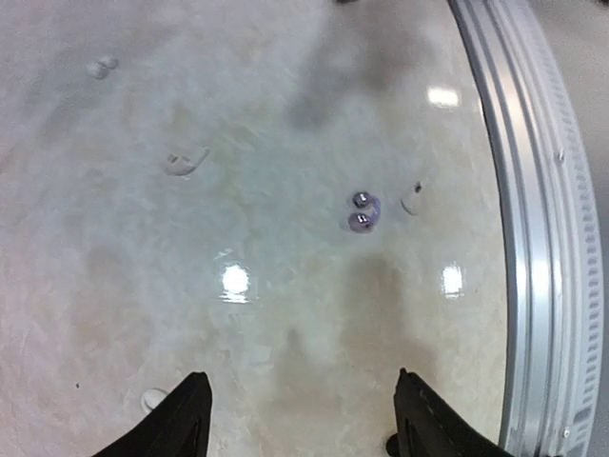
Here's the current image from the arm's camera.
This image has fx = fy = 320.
**Work out whether point (49, 97) or point (98, 371) is the more distant one. Tell me briefly.**
Farther: point (49, 97)

**Now find how far point (104, 235) is from point (415, 167). Tell me briefly.**
Close to 0.257 m.

**How far from point (364, 345) is point (71, 51)? Tell me briefly.**
My estimate is 0.417 m.

**Depth of point (415, 167) from the viewer? Tell me briefly.**
Roughly 0.246 m.

**Please tell me the depth of point (252, 317) as seen from the camera. Tell me briefly.**
Roughly 0.222 m from the viewpoint.

**How far away from the viewer does point (104, 235) sit? Tell me briefly.**
About 0.229 m from the camera.

**How far away does point (71, 51) sit from the point where this was shot? Tell me briefly.**
Close to 0.265 m.

**What's the camera depth reading for point (364, 345)? Tell me briefly.**
0.220 m, roughly.

